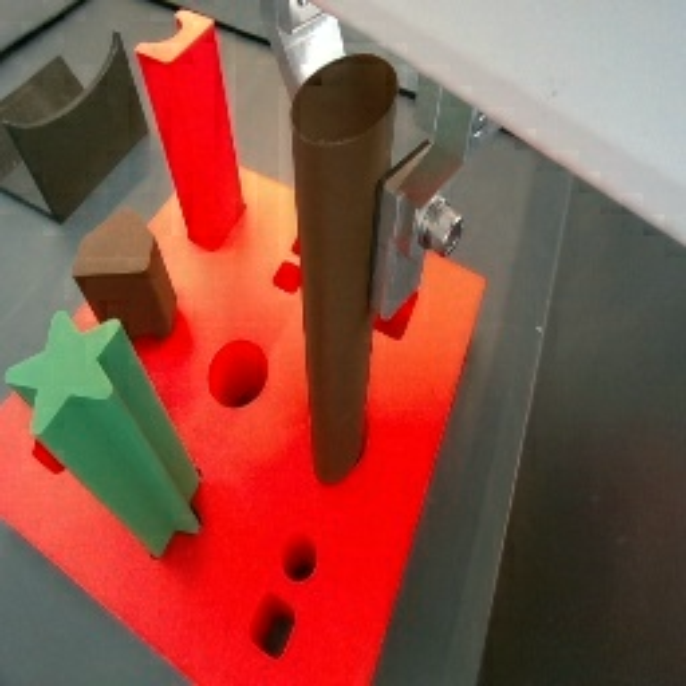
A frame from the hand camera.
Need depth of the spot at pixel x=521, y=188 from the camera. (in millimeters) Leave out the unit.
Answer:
394
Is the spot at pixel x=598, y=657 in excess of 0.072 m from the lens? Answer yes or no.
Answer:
yes
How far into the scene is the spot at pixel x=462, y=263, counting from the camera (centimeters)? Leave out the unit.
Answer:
35.2
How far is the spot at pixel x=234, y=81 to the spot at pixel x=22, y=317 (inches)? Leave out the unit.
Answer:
11.3
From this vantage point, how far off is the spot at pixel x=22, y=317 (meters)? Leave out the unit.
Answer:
0.328
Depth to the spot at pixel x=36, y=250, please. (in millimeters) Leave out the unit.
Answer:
359
